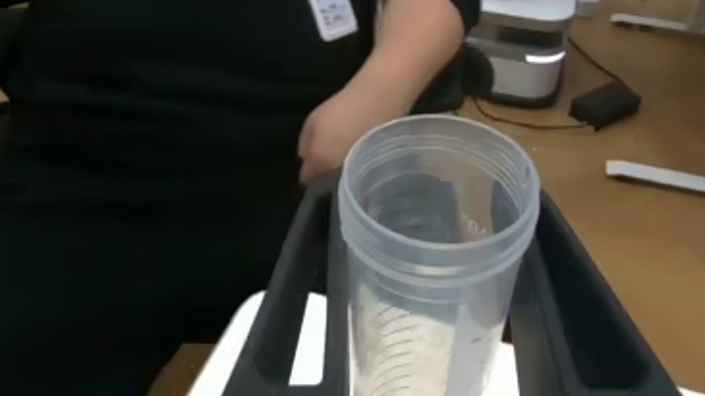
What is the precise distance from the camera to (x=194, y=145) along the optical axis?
0.637m

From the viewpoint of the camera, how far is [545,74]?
1.788 m

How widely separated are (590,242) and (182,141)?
110.1 cm

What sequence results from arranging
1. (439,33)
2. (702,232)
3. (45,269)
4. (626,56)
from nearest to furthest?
(45,269), (439,33), (702,232), (626,56)

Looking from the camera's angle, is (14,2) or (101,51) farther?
(14,2)

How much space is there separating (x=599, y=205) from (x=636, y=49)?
0.885 metres

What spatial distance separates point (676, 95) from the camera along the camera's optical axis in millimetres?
1931

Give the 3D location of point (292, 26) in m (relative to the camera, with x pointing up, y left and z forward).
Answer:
(0.181, 0.062, 0.668)

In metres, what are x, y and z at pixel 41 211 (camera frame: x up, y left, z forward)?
(-0.014, 0.315, 0.639)

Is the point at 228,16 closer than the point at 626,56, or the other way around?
the point at 228,16

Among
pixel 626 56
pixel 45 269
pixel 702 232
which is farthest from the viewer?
pixel 626 56

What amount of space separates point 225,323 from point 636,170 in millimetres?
1310

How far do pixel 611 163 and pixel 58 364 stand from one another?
1.438m

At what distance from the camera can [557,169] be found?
64.86 inches

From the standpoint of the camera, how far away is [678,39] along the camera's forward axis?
221.1 centimetres

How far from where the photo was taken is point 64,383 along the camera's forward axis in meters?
0.610

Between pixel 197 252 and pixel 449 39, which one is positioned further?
pixel 449 39

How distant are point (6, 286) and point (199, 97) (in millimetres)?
264

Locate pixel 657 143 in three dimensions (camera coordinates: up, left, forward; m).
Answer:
(0.151, -0.860, 1.735)

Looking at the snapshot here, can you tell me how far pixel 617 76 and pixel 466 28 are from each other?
1469 millimetres

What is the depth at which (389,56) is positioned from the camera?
65.4cm

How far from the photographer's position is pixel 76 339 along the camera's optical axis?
612 millimetres

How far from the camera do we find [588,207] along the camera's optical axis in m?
1.534
